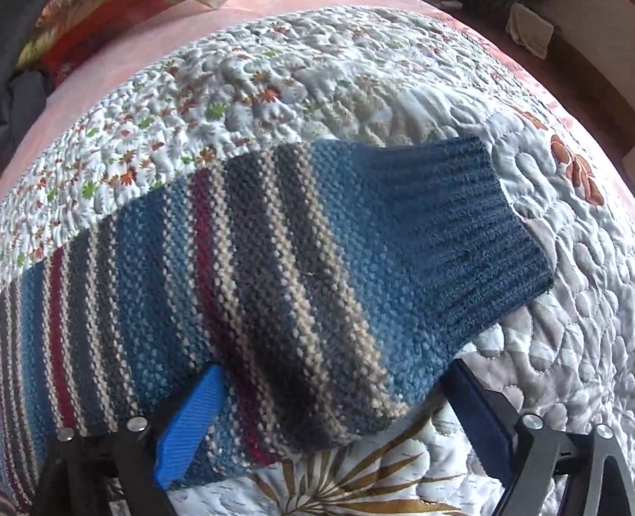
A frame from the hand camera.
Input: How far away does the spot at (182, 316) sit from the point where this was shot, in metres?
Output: 0.108m
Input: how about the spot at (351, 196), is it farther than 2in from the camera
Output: yes
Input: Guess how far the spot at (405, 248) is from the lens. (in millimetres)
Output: 112mm
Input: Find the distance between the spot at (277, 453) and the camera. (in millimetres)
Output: 89mm
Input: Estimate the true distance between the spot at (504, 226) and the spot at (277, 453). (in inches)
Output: 5.4in
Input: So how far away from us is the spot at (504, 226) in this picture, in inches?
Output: 4.5in
